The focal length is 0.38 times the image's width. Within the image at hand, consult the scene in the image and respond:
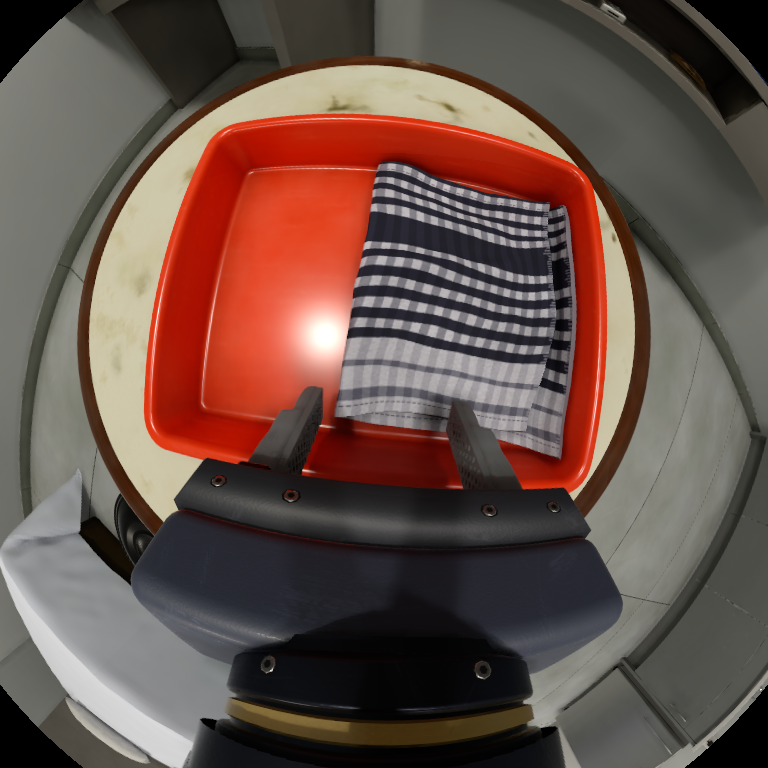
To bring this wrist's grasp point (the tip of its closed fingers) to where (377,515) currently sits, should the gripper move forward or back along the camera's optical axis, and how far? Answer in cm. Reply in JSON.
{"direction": "back", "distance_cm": 9.9}

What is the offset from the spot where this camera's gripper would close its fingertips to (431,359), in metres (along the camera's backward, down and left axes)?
(-0.030, -0.031, -0.030)

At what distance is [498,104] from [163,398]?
41.7 centimetres

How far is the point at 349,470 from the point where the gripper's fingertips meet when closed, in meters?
0.04

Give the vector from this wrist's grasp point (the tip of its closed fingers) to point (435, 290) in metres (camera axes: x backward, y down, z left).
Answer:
(-0.031, -0.079, -0.034)

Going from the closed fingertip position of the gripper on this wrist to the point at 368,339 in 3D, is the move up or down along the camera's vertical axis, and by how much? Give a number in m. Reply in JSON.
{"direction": "up", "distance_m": 0.043}

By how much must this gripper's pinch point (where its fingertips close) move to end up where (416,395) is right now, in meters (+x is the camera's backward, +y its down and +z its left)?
(-0.032, -0.007, -0.020)

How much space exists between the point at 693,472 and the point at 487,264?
1.46 metres

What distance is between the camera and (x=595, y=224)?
15.6 centimetres

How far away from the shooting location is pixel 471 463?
0.381 feet

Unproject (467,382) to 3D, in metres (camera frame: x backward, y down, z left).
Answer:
(-0.195, -0.001, -0.057)

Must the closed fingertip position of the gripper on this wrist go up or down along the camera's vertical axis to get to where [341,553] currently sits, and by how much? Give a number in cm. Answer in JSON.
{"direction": "down", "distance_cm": 2.0}

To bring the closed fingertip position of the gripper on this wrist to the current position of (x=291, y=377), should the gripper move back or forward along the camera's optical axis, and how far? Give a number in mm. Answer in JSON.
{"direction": "forward", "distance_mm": 37}

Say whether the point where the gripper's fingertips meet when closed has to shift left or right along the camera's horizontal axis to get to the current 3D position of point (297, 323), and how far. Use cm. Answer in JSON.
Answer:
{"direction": "left", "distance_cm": 6.3}

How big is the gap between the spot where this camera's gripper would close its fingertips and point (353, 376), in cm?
3.8

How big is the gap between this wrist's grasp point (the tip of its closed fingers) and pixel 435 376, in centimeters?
4.9

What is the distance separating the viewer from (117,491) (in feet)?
2.20

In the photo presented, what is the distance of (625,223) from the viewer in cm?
20.4

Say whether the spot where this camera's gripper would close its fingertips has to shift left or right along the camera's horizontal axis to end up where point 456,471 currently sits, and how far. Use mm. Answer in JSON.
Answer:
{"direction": "right", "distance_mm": 43}

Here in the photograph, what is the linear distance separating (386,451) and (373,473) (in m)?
0.03
